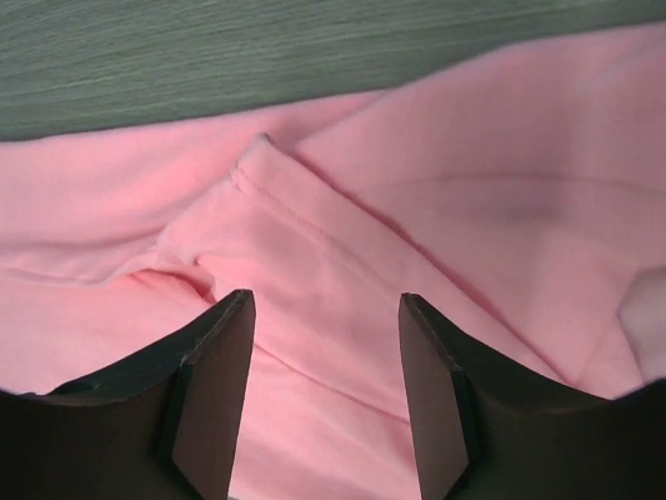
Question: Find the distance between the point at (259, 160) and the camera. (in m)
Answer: 0.186 meters

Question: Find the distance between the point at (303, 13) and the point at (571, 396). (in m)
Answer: 0.177 meters

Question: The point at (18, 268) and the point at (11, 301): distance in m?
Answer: 0.035 meters

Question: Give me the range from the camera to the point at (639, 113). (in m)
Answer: 0.140 meters

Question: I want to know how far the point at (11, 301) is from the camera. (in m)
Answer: 0.346 meters

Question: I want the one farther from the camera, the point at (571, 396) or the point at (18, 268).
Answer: the point at (18, 268)

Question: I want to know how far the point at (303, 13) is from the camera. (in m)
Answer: 0.196 meters

